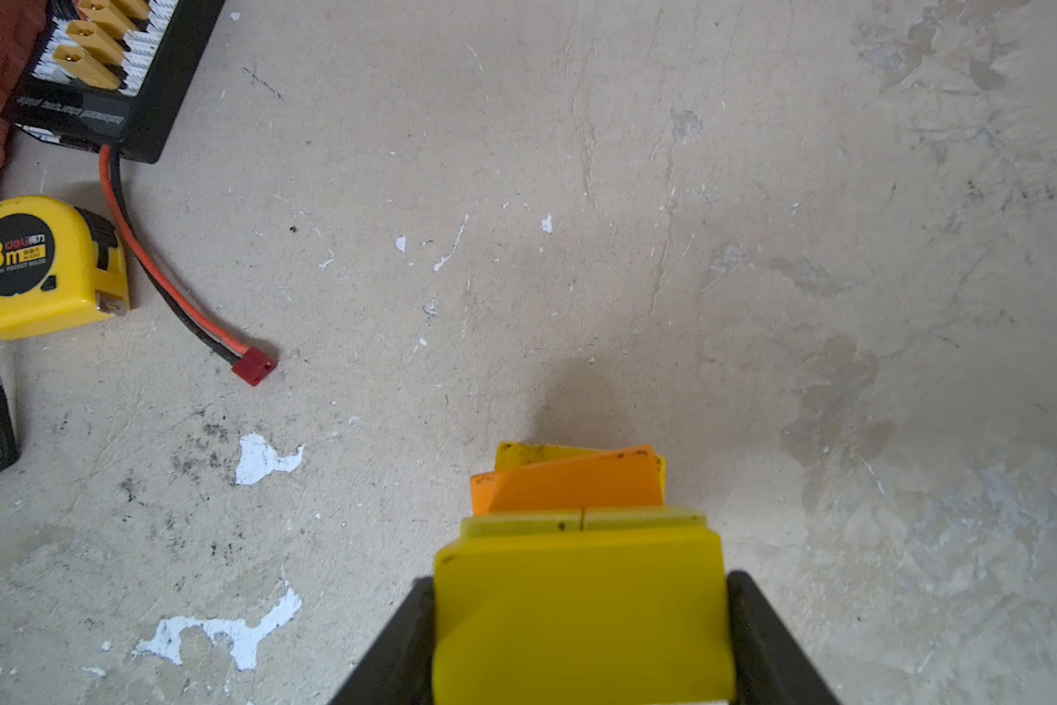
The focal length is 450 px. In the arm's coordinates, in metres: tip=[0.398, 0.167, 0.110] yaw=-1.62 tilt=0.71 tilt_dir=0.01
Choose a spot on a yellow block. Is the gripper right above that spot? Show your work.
Yellow block: pixel (582, 616)
Spot straight below the gripper: (568, 606)
Gap right in the picture ≈ 0.003 m
Gap up in the picture ≈ 0.000 m
Picture right, in the arm's axes = (cos(yaw), sin(yaw)) = (cos(-1.62), sin(-1.62)) = (-0.049, -0.999)
Picture up, in the arm's axes = (-sin(yaw), cos(yaw)) = (0.999, -0.049)
Move = gap right · picture right + gap up · picture up = 0.003 · (-0.049, -0.999) + 0.000 · (0.999, -0.049) = (0.000, -0.003) m
New position = tip + move = (0.398, 0.167) + (0.000, -0.003) = (0.398, 0.164) m
Length of the move = √(0.000² + (-0.003)²) = 0.003 m
Lined up (within 0.02 m)? 0.003 < 0.02, so yes
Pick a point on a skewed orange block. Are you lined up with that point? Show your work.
Skewed orange block: pixel (569, 483)
Spot straight below the gripper: (568, 606)
Gap right in the picture ≈ -0.002 m
Gap up in the picture ≈ 0.023 m
Picture right, in the arm's axes = (cos(yaw), sin(yaw)) = (cos(-1.62), sin(-1.62)) = (-0.049, -0.999)
Picture up, in the arm's axes = (-sin(yaw), cos(yaw)) = (0.999, -0.049)
Move = gap right · picture right + gap up · picture up = -0.002 · (-0.049, -0.999) + 0.023 · (0.999, -0.049) = (0.023, 0.001) m
New position = tip + move = (0.398, 0.167) + (0.023, 0.001) = (0.421, 0.168) m
Length of the move = √(0.023² + 0.001²) = 0.023 m
Lined up (within 0.02 m)? 0.023 ≥ 0.02, so no
